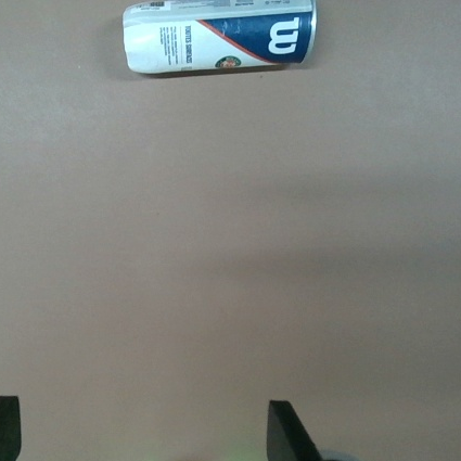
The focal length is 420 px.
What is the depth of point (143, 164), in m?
0.569
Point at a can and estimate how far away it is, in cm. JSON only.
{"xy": [179, 35], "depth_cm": 45.9}
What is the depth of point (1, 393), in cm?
67.9
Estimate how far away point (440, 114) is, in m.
0.543
